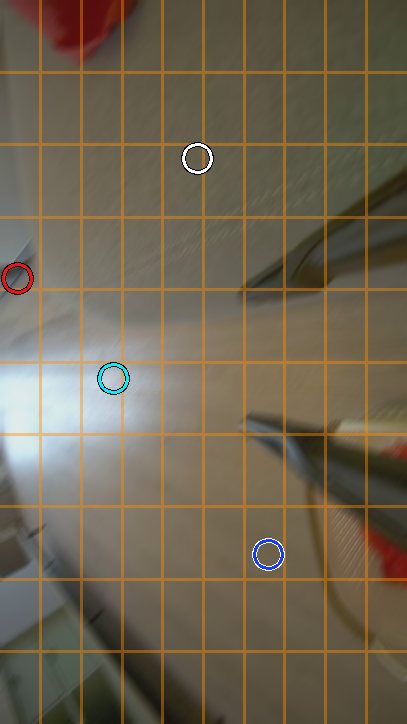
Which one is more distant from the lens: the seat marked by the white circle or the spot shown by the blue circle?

the spot shown by the blue circle

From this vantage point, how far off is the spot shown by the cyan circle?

37.2 in

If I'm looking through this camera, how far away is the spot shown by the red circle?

58.3 in

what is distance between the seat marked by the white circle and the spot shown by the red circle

66.9 in

